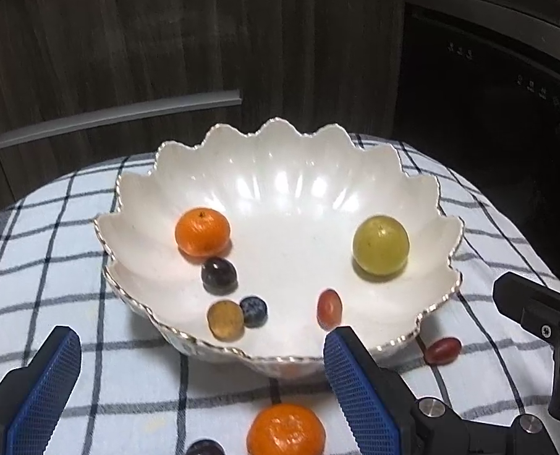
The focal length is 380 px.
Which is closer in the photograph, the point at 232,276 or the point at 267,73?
the point at 232,276

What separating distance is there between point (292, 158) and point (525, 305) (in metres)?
0.297

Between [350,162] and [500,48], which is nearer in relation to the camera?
[350,162]

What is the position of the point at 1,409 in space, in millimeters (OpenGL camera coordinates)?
(-60, -42, -61)

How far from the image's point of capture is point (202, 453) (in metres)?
0.177

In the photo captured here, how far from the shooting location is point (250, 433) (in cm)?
18.8

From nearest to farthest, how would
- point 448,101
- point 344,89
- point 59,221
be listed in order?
point 59,221, point 448,101, point 344,89

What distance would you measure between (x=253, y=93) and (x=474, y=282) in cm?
66.6

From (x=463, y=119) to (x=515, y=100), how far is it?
0.508 ft

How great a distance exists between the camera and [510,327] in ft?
0.891

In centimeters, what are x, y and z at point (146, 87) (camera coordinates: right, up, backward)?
(-27.5, 30.2, -73.5)

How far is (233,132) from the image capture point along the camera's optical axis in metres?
0.387

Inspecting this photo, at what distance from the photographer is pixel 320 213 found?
376 millimetres

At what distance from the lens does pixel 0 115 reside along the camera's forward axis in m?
0.638

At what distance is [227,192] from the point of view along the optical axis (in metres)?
0.379

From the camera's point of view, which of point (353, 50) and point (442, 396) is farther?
point (353, 50)

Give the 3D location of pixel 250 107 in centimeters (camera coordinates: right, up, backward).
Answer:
(-6.1, 27.6, -84.9)

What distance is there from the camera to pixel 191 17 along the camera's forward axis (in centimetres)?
67.5

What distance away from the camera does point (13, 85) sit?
0.613m

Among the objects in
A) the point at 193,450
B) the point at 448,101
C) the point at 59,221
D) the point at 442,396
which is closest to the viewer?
the point at 193,450

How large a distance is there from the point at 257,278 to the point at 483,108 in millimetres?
597

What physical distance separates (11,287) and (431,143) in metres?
0.853
